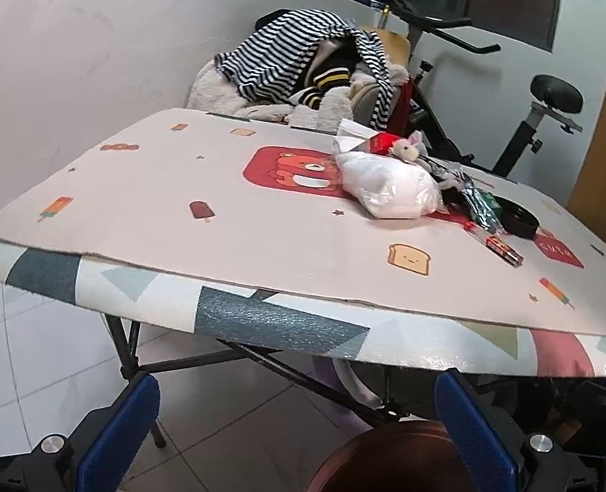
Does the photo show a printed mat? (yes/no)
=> Yes.
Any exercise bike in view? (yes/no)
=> Yes.
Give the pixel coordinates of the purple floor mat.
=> I can't see the purple floor mat here.
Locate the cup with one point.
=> The camera can't see the cup from here.
